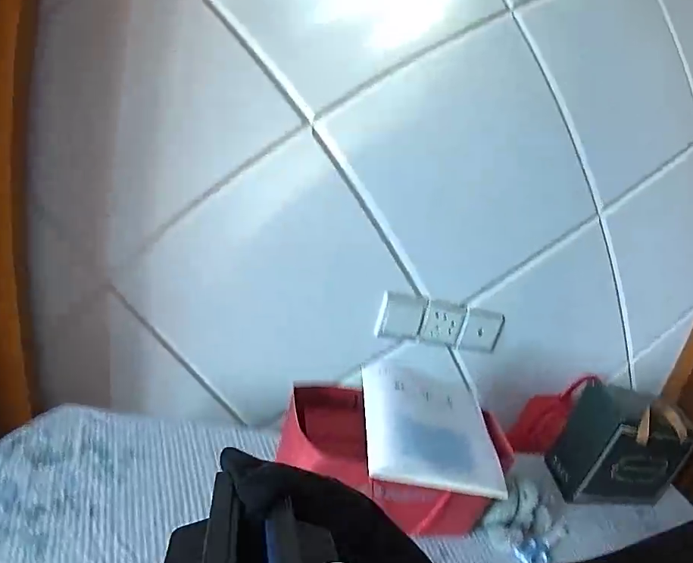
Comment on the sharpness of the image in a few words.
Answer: Somewhat soft and blurry
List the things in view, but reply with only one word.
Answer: Clutter
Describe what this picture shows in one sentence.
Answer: A red bag or box with a white printed sheet on it, a dark green box and other small items sit on a pale patterned cloth against a white panelled wall with sockets, with black gripper parts in the foreground.
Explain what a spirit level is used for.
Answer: A spirit level is used to check whether a surface is perfectly horizontal or vertical.
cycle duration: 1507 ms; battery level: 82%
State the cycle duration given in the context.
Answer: The cycle duration is 1507 ms.
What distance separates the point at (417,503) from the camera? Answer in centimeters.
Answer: 48.4
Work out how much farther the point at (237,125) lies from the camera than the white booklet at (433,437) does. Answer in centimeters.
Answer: 18.1
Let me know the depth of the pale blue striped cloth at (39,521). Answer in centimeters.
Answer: 38.6
